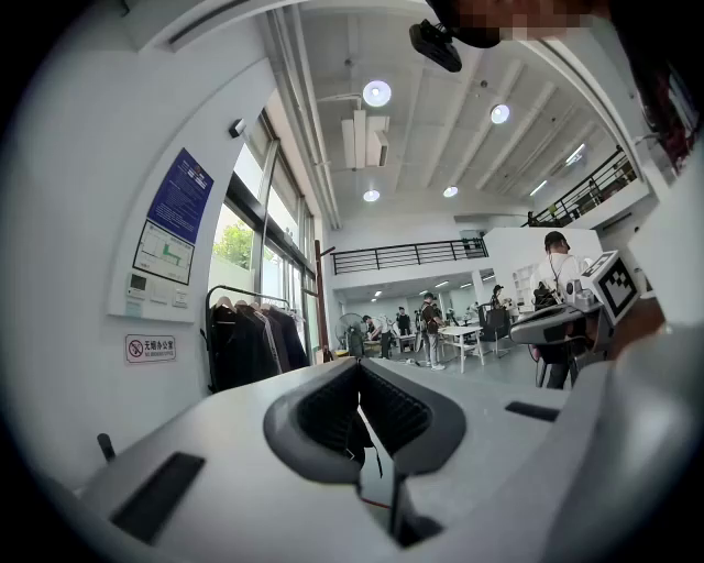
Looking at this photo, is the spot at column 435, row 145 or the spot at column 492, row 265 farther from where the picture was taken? Measured from the camera, the farther of the spot at column 435, row 145 and the spot at column 492, row 265 is the spot at column 492, row 265.
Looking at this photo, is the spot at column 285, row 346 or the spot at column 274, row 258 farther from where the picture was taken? Measured from the camera, the farther of the spot at column 285, row 346 and the spot at column 274, row 258 is the spot at column 274, row 258.
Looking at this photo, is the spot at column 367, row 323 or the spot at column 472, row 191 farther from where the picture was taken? Measured from the camera, the farther of the spot at column 367, row 323 and the spot at column 472, row 191 is the spot at column 472, row 191.
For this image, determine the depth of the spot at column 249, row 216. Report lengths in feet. The spot at column 249, row 216 lies at roughly 5.3 ft from the camera.
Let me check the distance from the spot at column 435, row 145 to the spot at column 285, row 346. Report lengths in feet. The spot at column 435, row 145 and the spot at column 285, row 346 are 19.8 ft apart.
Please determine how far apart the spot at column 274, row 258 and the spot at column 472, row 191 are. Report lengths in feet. A string stretched from the spot at column 274, row 258 to the spot at column 472, row 191 would measure 25.7 ft.
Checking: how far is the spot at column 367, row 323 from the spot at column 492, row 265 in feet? In the real scene, the spot at column 367, row 323 and the spot at column 492, row 265 are separated by 16.8 ft, point to point.
